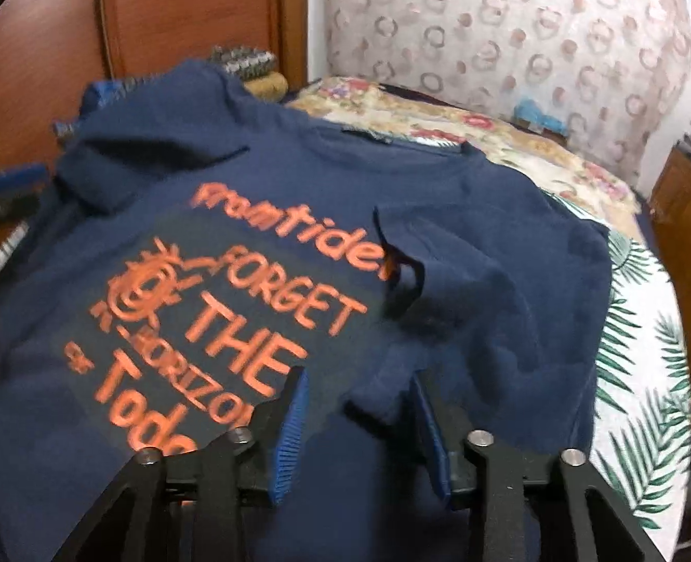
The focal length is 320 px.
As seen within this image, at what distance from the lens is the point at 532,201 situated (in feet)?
0.76

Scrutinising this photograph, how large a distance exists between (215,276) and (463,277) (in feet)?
0.47

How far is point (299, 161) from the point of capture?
0.27 m

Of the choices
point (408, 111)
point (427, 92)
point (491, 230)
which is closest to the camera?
point (491, 230)

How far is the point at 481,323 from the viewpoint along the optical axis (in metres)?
0.15

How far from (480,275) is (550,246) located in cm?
8.9

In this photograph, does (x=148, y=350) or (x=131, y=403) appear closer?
(x=131, y=403)

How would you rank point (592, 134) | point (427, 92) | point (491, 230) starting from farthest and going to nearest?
1. point (427, 92)
2. point (592, 134)
3. point (491, 230)

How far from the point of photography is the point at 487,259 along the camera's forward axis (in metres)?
0.17

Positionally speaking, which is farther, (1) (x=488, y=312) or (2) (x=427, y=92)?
(2) (x=427, y=92)

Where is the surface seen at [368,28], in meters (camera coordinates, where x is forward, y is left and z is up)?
(1.573, -0.124, 1.609)

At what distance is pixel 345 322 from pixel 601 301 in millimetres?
167

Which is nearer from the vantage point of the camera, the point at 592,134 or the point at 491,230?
the point at 491,230

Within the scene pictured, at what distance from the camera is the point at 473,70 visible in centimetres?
147.9

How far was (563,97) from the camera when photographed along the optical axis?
128.2 centimetres

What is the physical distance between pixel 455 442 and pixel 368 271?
0.12 m

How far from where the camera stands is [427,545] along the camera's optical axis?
0.09 metres

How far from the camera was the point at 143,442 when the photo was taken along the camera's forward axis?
0.12 metres

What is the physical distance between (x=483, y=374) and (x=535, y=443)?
0.139 ft

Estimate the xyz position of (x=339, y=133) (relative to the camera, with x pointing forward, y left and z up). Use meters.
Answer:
(0.314, 0.007, 0.155)

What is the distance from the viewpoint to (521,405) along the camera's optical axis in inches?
4.78

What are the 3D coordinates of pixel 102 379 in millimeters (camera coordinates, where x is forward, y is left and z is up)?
(134, 136, -52)

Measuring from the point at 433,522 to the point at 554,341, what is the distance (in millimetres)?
113
